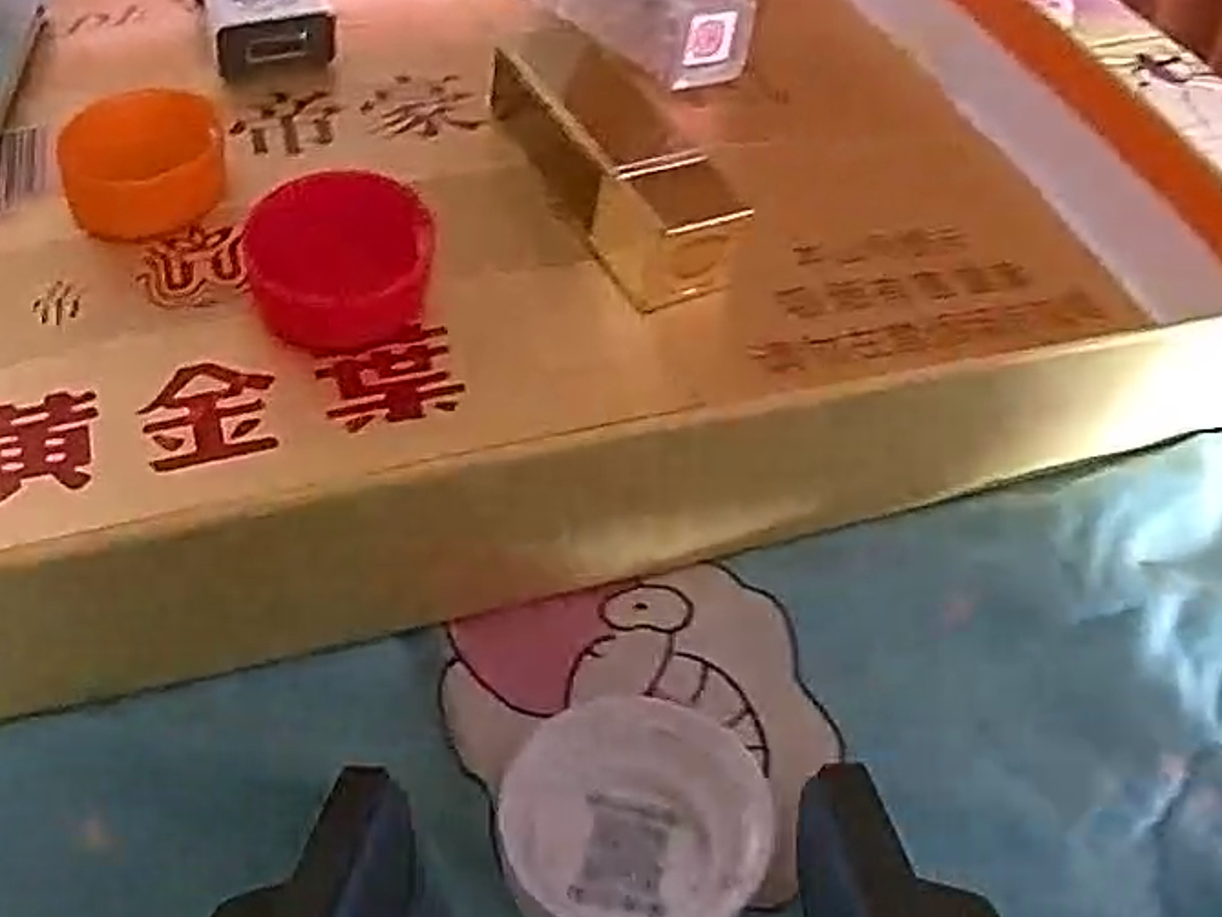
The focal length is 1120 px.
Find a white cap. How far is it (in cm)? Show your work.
Pixel: (638, 815)
Edge pixels: (522, 748), (740, 911)
Size in pixels = sqrt((740 - 522)**2 + (911 - 748)**2) = 272 px
Actual size ~ 3.0 cm
Depth = focal length * actual size / size in pixels = 1120 * 3.0 / 272 = 12.4 cm
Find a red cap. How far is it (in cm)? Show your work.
Pixel: (333, 247)
Edge pixels: (247, 273), (433, 245)
Size in pixels = sqrt((433 - 247)**2 + (273 - 245)**2) = 188 px
Actual size ~ 3.0 cm
Depth = focal length * actual size / size in pixels = 1120 * 3.0 / 188 = 17.9 cm
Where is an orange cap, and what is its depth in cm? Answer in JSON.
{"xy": [141, 165], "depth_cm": 17.5}
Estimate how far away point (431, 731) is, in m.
0.13
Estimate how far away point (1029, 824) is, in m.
0.14
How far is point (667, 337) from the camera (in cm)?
18.1
